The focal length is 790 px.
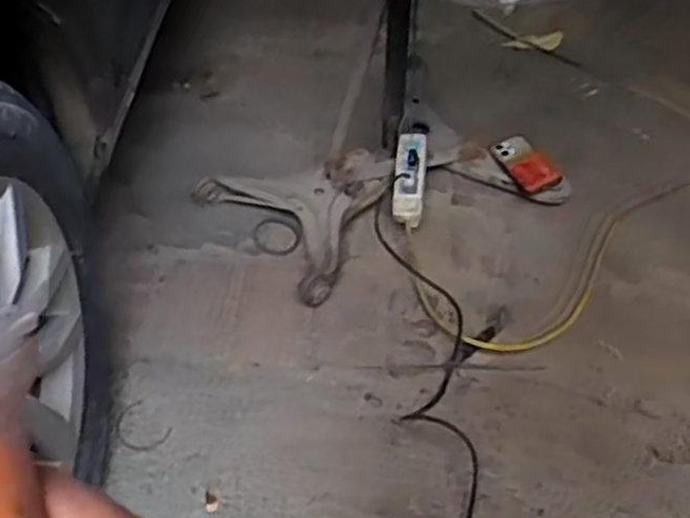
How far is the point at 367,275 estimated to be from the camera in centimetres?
140.0

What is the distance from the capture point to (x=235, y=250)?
4.658 ft

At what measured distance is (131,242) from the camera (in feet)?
4.516

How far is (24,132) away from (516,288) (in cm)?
84.3

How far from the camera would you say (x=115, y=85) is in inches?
42.76

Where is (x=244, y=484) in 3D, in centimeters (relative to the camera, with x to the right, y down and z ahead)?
(-13.8, 30.9, 108.4)

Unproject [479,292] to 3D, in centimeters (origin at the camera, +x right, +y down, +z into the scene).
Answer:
(23.0, 5.7, 135.6)

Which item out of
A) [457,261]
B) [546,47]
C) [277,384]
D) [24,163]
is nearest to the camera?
[24,163]

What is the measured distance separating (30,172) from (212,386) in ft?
1.562

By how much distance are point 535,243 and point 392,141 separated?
32.3cm

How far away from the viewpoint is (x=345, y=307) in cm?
131.0

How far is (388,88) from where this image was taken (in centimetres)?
150.5

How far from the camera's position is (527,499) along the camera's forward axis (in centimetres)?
108.5

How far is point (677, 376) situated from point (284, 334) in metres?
0.618

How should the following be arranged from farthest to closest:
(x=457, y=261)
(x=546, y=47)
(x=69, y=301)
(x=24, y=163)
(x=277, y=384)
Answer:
(x=546, y=47), (x=457, y=261), (x=277, y=384), (x=69, y=301), (x=24, y=163)

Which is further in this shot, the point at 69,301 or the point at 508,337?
the point at 508,337

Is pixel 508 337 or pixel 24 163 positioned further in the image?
pixel 508 337

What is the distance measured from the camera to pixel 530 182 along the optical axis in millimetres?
1448

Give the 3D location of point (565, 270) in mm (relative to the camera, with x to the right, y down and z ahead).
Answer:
(384, 19, 1379)

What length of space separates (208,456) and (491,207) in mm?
707

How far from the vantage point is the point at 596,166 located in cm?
149.1

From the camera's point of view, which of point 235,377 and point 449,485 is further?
point 235,377

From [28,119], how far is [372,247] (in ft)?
2.391
